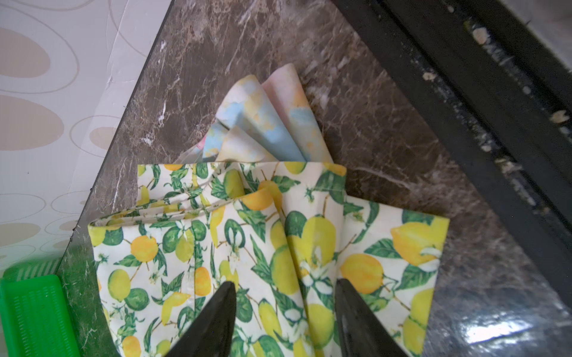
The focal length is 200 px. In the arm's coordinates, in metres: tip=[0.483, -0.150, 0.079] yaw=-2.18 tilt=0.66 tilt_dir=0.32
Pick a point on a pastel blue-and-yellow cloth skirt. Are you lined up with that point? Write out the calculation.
Pastel blue-and-yellow cloth skirt: pixel (266, 123)
Going straight down, the gripper lands at: (302, 271)
Gap right in the picture: about -0.033 m
Gap up in the picture: about 0.078 m
Picture right, in the arm's axes = (cos(yaw), sin(yaw)) = (cos(-2.18), sin(-2.18)) = (-0.572, -0.820)
Picture up, in the arm's axes = (-sin(yaw), cos(yaw)) = (0.820, -0.572)
Move = gap right * picture right + gap up * picture up = -0.033 * (-0.572, -0.820) + 0.078 * (0.820, -0.572) = (0.083, -0.018) m
Target = tip + move = (0.483, -0.150) + (0.083, -0.018) = (0.566, -0.168) m
Distance to move = sqrt(0.083^2 + (-0.018)^2) = 0.085 m
Lined up (within 0.02 m)? 0.085 >= 0.02, so no
